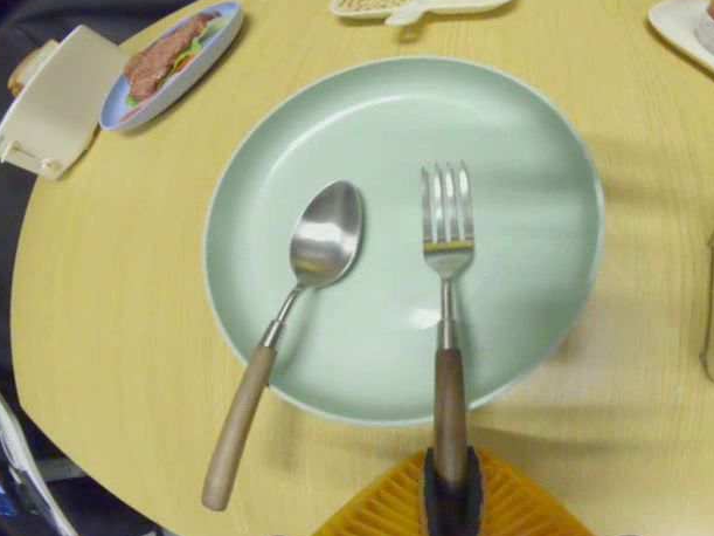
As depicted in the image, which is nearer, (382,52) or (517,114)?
(517,114)

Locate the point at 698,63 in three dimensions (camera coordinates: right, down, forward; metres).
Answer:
(0.227, -0.186, 0.146)

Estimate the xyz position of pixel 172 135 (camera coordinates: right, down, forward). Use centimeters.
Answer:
(-18.7, -14.2, 30.5)

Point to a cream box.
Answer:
(47, 101)

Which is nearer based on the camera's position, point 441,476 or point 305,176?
point 441,476

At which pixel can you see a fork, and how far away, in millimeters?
(446,211), 181 millimeters

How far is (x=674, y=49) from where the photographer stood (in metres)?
0.155

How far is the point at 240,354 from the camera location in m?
0.181

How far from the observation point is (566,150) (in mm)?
151

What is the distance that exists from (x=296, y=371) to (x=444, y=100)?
187 millimetres

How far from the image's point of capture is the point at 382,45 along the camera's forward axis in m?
0.241

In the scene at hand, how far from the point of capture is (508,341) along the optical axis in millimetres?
151

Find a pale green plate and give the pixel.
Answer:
[514, 129]

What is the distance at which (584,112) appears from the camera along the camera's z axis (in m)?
0.171

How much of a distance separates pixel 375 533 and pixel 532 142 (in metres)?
0.200

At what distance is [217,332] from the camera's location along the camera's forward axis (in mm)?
225

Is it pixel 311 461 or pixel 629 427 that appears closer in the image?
pixel 629 427

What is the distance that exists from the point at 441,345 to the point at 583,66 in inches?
8.67

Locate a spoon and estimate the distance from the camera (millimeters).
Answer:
[325, 232], 194 millimeters

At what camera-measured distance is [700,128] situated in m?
0.140

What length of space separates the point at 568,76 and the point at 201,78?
0.341 m
